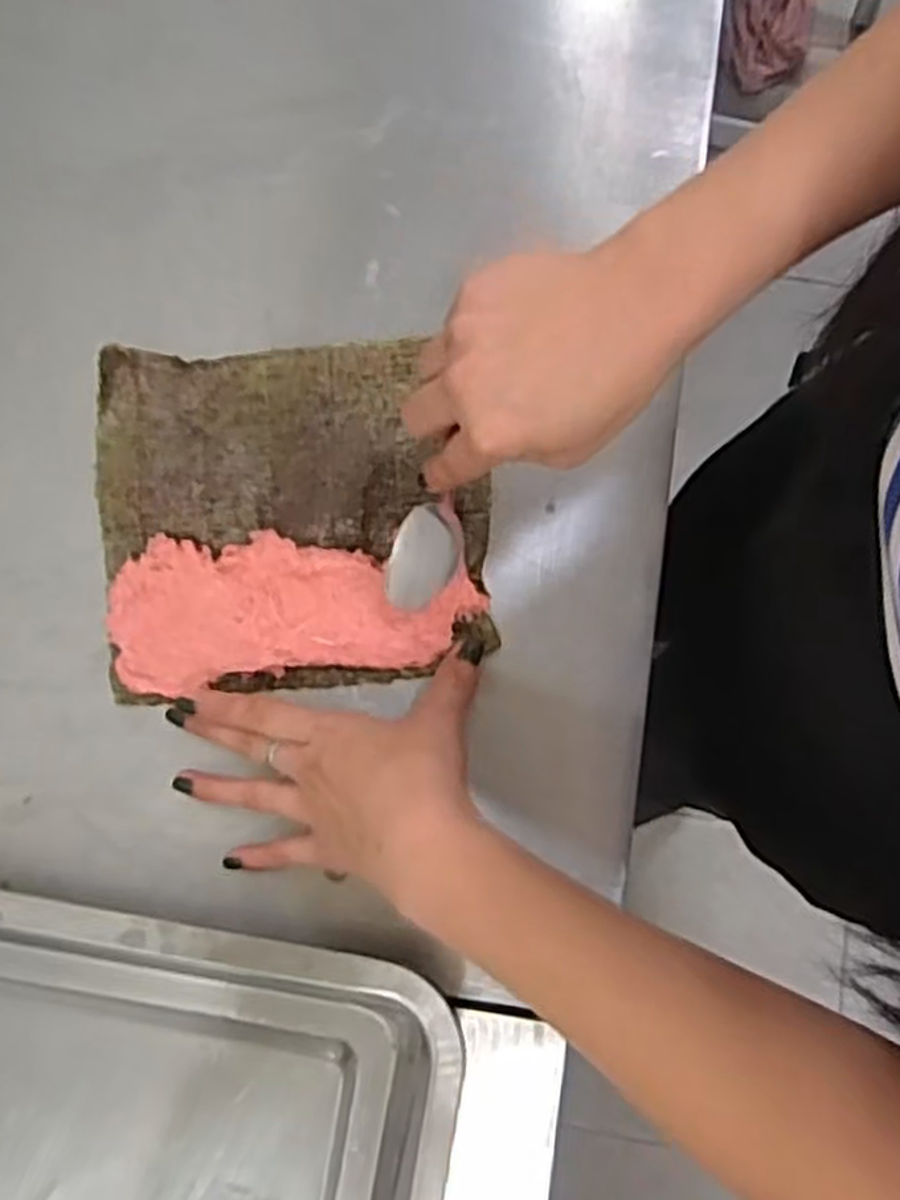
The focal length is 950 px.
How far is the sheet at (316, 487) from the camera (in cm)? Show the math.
Endpoints: (98, 515), (491, 515)
True size ≈ 20.2 cm
Size in the image = 491 − 98 = 393 px
Depth = focal length × true size / size in the image = 950 × 20.2 / 393 = 48.8 cm
